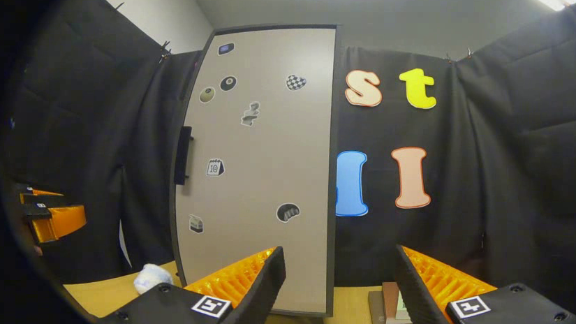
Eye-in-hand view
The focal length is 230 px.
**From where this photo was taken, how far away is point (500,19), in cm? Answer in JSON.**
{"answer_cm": 98}

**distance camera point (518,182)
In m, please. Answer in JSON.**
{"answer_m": 0.43}

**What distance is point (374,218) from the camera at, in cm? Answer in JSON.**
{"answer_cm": 85}

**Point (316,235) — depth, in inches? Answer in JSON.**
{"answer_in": 16}

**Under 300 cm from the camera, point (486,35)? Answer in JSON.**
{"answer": true}

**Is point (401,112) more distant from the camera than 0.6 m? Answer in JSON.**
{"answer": true}

